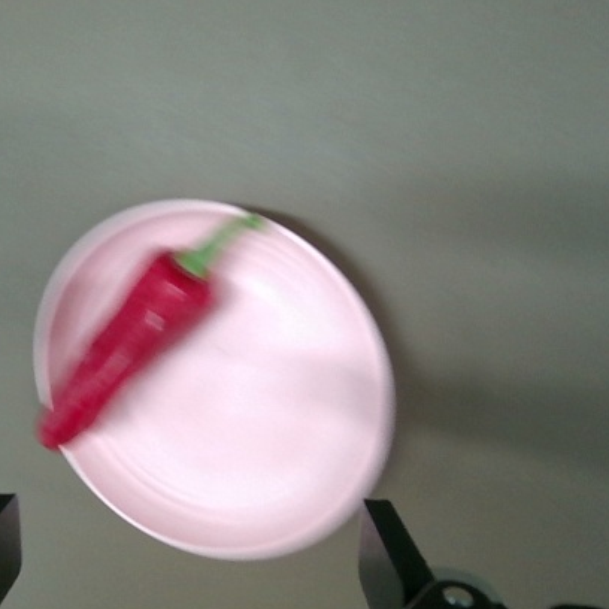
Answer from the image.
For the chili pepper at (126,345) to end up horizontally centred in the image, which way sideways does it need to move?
Right

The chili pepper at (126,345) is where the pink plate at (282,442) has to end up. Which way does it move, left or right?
Left

